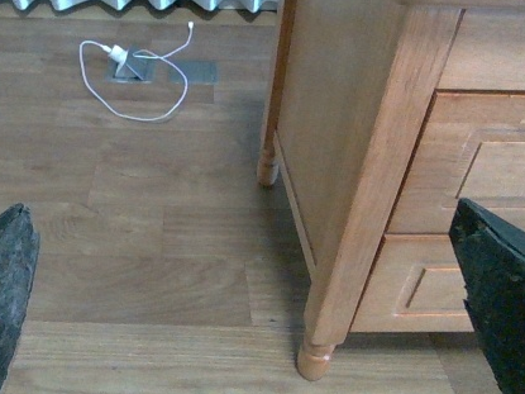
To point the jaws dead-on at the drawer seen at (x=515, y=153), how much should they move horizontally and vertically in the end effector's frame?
right by 256 millimetres, down by 154 millimetres
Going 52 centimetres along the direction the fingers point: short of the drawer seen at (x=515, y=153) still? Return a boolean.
false
